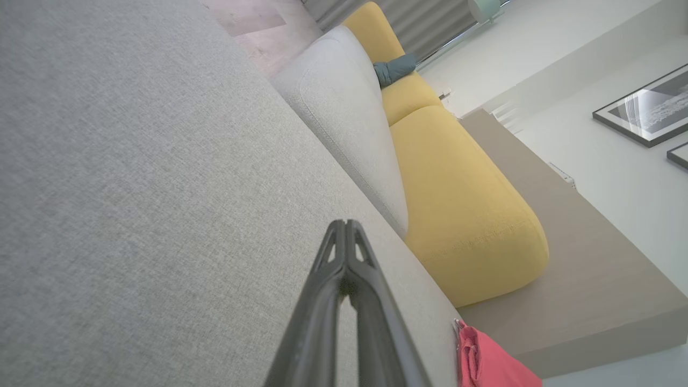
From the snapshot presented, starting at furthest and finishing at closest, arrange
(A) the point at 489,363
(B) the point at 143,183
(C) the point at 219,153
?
(A) the point at 489,363 → (C) the point at 219,153 → (B) the point at 143,183

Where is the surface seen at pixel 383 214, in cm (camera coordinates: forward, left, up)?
(74.5, -11.2, -2.8)

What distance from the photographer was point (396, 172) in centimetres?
92.6

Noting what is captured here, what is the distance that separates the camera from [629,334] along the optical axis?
63.6cm

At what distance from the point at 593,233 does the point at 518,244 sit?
331 mm

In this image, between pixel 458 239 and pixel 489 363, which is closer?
pixel 489 363

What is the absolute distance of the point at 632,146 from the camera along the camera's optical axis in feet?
3.922

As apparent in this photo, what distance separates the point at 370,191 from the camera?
0.699 m

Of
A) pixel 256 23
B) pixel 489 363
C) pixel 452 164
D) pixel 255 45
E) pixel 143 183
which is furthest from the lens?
pixel 256 23

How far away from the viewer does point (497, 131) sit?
1.496 m

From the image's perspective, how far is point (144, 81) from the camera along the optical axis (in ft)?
0.634

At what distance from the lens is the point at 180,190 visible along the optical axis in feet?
0.577

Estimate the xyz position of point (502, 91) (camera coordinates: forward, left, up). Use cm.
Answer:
(175.7, -107.9, 77.1)

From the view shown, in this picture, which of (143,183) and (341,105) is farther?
(341,105)

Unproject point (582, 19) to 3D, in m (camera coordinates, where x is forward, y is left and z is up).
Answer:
(1.760, -1.707, 1.330)

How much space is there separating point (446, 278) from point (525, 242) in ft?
0.797

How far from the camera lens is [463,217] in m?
0.799

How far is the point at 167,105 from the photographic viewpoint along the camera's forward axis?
0.201 meters

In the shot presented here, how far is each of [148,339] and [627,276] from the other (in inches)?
41.31

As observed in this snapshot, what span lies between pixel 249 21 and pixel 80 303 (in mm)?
1729

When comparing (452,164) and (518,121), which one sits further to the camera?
(518,121)

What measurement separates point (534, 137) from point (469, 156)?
1.010 metres

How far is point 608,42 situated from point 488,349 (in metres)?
2.143
